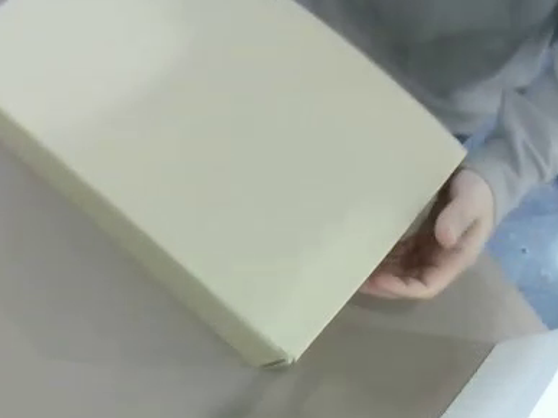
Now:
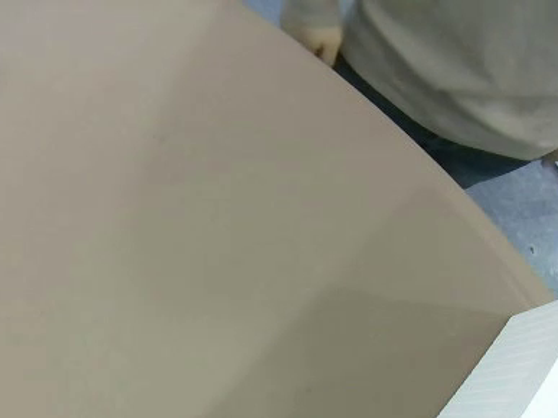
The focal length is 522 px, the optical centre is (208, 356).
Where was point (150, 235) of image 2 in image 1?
[129, 264]
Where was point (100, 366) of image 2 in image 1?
[79, 397]
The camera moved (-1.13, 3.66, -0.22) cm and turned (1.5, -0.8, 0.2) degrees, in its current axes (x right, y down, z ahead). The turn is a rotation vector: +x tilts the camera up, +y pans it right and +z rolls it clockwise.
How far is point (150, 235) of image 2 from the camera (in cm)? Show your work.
In image 1: (129, 264)
Lens distortion: small
With the camera's turn undone = (129, 264) rotated by (-1.5, 0.8, -0.2) degrees = (136, 278)
Shift in y = 278 - 235 = 43 px
Pixels from centre = 278 - 356 = -78 px
Depth = (focal length * move down - pixels from centre * move ahead) / shift = (522 * 3.66 - (-78) * (-0.22)) / 43 = (1910.52 - 17.16) / 43 = 1893.36 / 43 = 44.0 cm
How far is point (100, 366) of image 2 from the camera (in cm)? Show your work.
In image 1: (79, 397)
Lens distortion: small
With the camera's turn undone = (79, 397) rotated by (-1.5, 0.8, -0.2) degrees = (87, 411)
Shift in y = 411 - 366 = 45 px
Pixels from centre = 411 - 356 = 55 px
Depth = (focal length * move down - pixels from centre * move ahead) / shift = (522 * 3.66 - 55 * (-0.22)) / 45 = (1910.52 - (-12.1)) / 45 = 1922.62 / 45 = 42.7 cm
